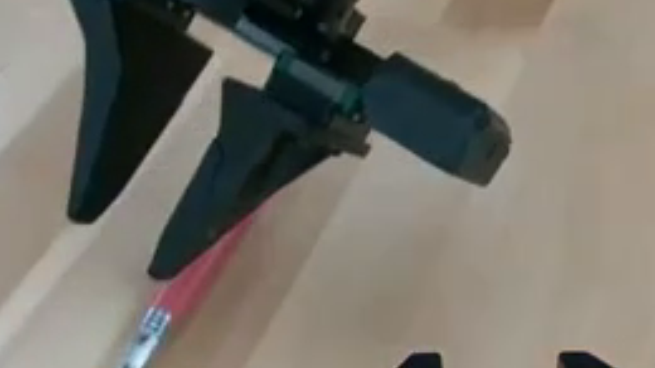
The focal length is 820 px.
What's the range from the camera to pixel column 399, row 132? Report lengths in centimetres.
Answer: 22 centimetres
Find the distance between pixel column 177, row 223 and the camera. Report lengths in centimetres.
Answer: 26 centimetres
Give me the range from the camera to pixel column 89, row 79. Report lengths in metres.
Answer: 0.27 metres
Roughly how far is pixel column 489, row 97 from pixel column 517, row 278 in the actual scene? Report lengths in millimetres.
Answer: 98 millimetres
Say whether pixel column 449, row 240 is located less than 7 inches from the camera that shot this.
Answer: No
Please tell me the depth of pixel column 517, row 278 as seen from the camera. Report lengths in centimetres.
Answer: 31 centimetres
